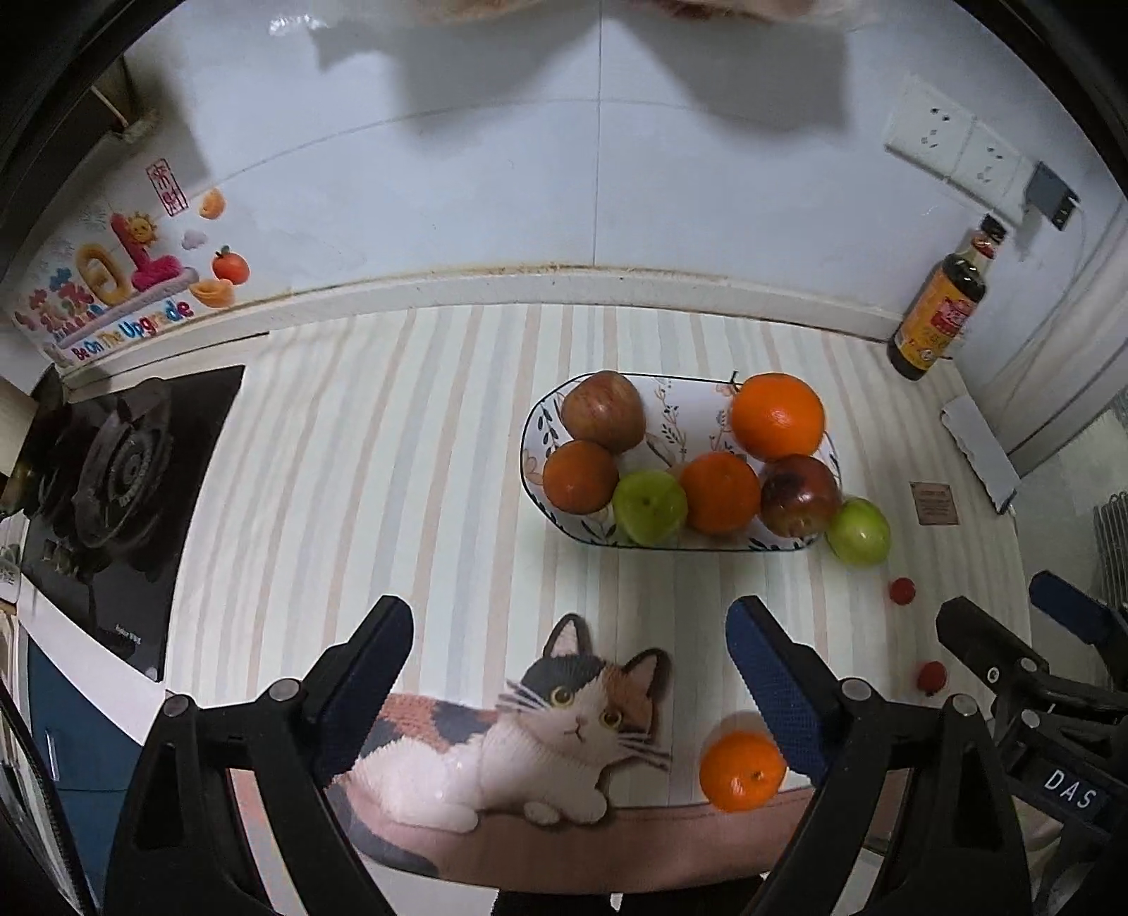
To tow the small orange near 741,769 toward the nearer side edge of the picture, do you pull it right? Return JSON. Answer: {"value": "yes"}
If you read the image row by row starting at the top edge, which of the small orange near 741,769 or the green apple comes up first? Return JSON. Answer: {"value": "the green apple"}
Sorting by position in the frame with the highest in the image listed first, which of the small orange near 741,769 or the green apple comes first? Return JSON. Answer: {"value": "the green apple"}
